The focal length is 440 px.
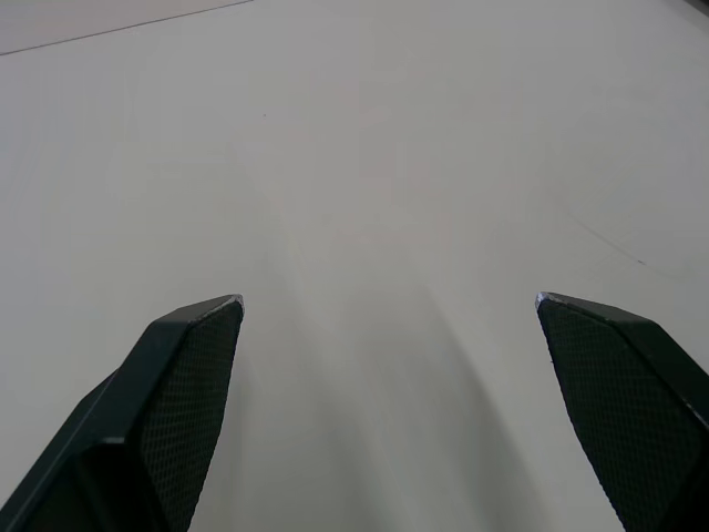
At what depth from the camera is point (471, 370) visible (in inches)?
4.76

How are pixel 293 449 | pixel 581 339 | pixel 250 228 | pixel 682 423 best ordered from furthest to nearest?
1. pixel 250 228
2. pixel 293 449
3. pixel 581 339
4. pixel 682 423

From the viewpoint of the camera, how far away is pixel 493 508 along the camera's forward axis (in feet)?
0.333

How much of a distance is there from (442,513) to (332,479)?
0.027 m

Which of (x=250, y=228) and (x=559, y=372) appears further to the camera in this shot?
(x=250, y=228)

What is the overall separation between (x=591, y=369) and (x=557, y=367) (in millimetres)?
13

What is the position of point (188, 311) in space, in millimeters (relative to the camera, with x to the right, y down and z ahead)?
(-31, 9, 82)

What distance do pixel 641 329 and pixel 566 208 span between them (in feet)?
0.293

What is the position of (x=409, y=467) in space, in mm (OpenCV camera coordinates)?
(14, 50, 108)

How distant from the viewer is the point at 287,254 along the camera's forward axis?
5.73 inches

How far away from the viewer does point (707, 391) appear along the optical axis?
61 millimetres

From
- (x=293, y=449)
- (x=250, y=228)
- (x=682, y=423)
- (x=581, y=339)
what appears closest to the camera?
(x=682, y=423)

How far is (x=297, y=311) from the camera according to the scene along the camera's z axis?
0.132 metres

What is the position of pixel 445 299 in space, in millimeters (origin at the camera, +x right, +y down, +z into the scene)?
(28, 11, 134)

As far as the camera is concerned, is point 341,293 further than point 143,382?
Yes

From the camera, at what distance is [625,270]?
0.136 m

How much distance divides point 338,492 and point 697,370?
0.254 ft

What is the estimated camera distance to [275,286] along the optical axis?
13.8 centimetres

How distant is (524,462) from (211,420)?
3.00 inches

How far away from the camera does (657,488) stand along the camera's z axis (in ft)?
0.206

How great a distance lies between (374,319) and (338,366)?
0.059 feet

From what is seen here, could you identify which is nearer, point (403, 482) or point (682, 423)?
point (682, 423)

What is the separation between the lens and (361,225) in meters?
0.152
